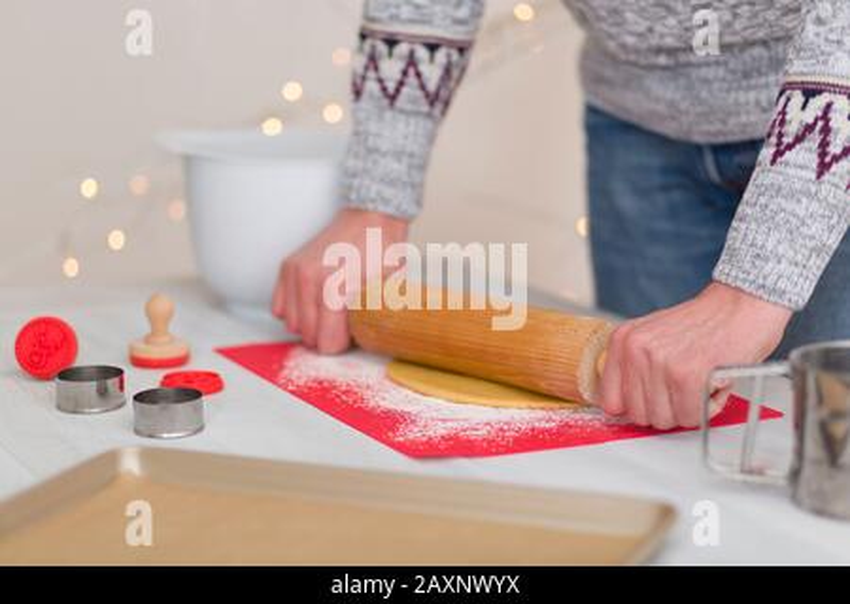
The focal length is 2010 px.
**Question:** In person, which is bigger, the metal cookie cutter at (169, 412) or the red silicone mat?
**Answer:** the red silicone mat

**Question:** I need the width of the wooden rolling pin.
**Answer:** 0.06 m

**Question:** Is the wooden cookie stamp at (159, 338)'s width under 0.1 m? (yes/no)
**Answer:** yes

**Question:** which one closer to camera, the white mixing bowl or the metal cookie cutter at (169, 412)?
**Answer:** the metal cookie cutter

